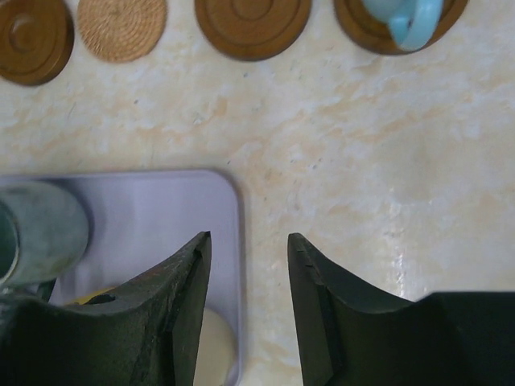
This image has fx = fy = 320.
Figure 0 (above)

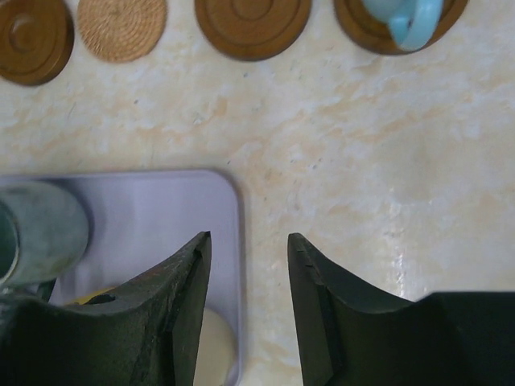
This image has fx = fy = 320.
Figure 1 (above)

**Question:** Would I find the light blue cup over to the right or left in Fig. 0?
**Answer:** right

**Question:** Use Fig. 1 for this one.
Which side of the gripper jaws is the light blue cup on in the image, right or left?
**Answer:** right

